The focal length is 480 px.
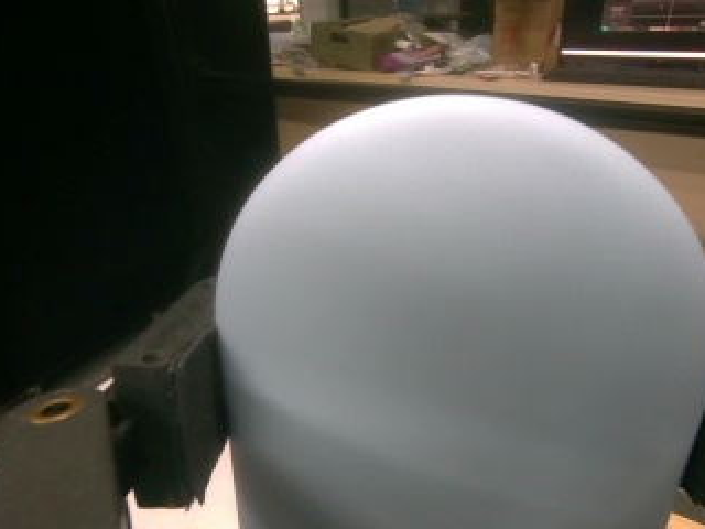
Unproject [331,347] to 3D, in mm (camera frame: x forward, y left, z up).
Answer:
(68, 3, -12)

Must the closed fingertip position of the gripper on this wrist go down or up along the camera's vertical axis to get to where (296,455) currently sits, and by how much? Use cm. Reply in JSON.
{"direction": "down", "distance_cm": 2.3}

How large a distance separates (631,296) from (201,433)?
66 mm

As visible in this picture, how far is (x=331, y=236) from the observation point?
0.07 meters

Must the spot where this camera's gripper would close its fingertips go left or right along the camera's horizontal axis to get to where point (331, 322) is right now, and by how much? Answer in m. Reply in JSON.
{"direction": "left", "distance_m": 0.019}

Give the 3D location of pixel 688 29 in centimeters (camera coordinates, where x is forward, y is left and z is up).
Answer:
(131.1, -97.0, 67.8)

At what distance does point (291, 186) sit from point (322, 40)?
71.48 inches

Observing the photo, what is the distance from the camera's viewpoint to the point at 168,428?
2.75 inches

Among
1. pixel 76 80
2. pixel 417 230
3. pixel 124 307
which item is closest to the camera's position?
pixel 417 230

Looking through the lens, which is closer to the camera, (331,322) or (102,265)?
(331,322)

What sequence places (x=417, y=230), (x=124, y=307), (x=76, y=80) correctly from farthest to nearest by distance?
(x=124, y=307) > (x=76, y=80) > (x=417, y=230)

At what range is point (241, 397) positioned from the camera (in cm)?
7.8

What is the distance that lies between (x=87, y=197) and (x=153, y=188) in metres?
0.17

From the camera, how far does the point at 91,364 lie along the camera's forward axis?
1368 mm

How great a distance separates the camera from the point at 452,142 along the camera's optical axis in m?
0.07

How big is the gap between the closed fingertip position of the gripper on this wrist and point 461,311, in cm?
4.8

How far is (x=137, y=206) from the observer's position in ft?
4.26

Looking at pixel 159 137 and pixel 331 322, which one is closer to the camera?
pixel 331 322

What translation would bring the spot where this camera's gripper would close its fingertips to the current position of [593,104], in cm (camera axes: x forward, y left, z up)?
(72.9, -42.3, 29.7)

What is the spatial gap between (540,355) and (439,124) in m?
0.04

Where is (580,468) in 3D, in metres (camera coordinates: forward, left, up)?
(0.065, -0.032, -0.029)

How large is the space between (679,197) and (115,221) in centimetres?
152.7

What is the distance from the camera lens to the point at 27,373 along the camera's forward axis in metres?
1.22

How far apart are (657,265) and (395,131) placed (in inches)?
1.57

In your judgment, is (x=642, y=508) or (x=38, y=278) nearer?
(x=642, y=508)

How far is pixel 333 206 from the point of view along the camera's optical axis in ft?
0.22

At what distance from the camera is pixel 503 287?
0.204 ft
